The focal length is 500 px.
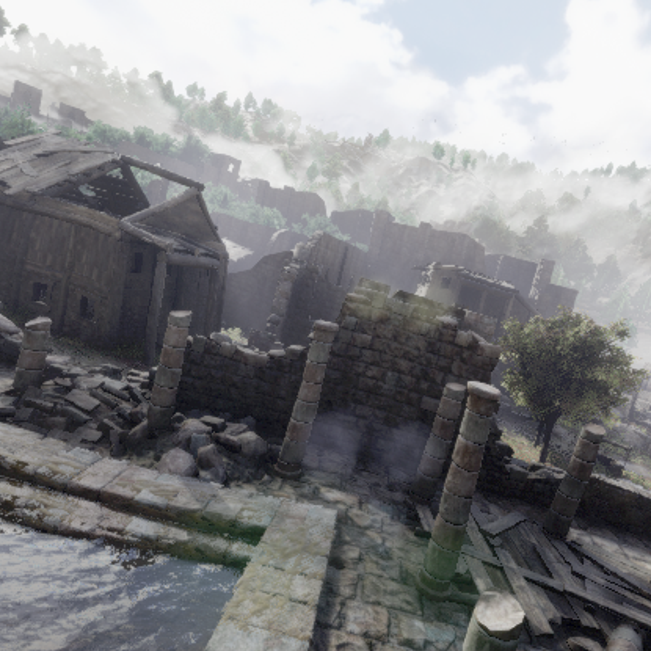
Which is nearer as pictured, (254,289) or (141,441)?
(141,441)

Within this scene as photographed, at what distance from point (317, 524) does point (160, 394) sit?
5.35 metres

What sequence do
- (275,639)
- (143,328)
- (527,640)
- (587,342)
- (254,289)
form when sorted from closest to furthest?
1. (275,639)
2. (527,640)
3. (587,342)
4. (143,328)
5. (254,289)

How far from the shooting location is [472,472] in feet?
27.7

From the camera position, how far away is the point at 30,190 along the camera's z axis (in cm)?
2497

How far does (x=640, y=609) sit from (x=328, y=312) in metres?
32.5

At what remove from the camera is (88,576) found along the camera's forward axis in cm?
810

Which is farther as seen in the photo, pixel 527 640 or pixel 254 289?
pixel 254 289

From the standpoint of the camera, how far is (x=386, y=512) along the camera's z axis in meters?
11.7

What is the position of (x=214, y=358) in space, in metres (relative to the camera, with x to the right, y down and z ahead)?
(-3.21, 1.04, 15.31)

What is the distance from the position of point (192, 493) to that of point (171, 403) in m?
3.22

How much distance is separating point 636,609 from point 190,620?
861cm

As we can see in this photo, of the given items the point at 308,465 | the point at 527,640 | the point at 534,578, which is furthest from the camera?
the point at 308,465

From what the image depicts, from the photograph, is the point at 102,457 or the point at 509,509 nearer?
the point at 102,457

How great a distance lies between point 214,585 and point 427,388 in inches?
327

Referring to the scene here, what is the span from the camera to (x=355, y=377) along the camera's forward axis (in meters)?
14.9

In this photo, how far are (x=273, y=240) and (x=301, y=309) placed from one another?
2611cm

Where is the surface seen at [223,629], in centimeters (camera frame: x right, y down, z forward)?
(-133, 404, 656)

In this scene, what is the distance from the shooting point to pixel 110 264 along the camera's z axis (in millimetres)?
23699

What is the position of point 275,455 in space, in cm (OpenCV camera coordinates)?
(-125, 342, 1303)

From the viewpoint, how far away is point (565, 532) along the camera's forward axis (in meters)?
11.8

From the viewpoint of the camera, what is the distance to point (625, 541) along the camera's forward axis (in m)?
13.2

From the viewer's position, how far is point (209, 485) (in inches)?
420
